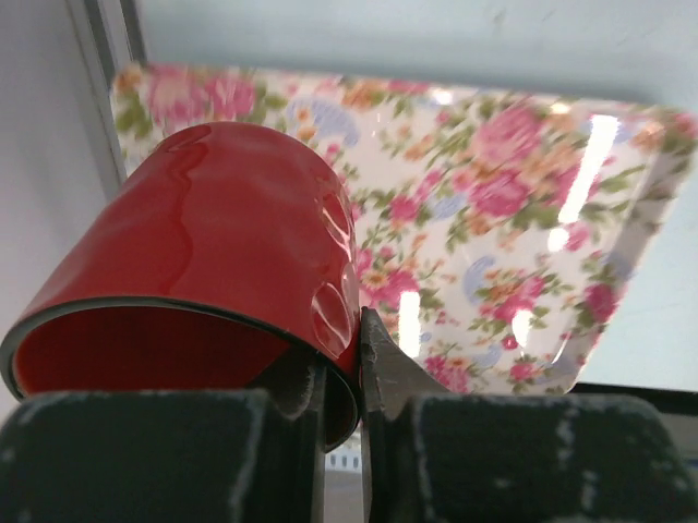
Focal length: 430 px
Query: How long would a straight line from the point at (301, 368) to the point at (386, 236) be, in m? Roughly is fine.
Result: I get 0.18 m.
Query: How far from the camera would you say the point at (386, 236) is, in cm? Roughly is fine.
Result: That's 26 cm.
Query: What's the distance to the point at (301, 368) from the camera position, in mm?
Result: I'd say 90 mm.
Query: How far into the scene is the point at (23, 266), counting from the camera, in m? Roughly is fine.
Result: The point at (23, 266) sits about 0.24 m away.
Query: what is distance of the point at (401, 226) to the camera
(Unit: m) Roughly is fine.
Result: Estimated at 0.25 m.
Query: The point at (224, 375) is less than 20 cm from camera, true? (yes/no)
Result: yes
